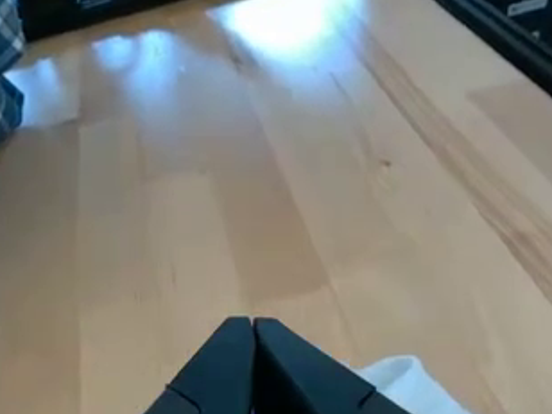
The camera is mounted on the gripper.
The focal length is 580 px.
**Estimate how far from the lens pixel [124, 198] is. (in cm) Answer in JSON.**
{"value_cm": 40.7}

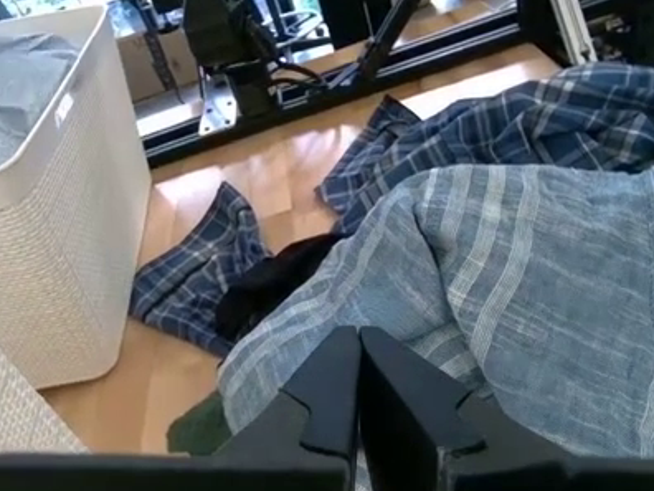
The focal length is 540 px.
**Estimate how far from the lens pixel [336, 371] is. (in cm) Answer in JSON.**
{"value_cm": 8.2}

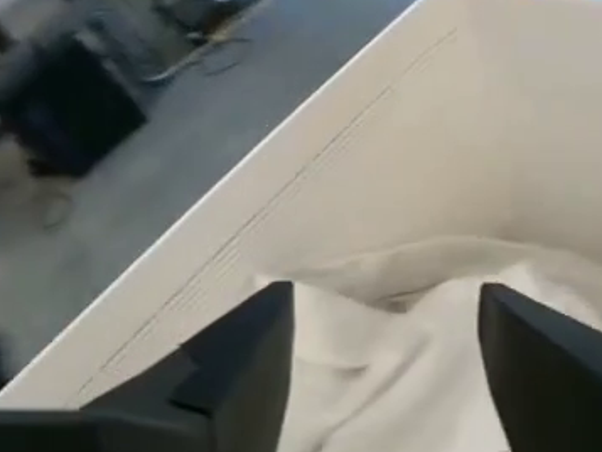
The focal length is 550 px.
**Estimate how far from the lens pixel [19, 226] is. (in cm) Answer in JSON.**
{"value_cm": 250.4}

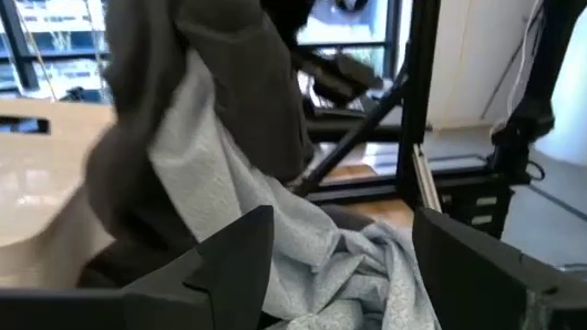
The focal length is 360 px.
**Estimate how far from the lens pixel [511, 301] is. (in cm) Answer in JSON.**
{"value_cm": 6.0}

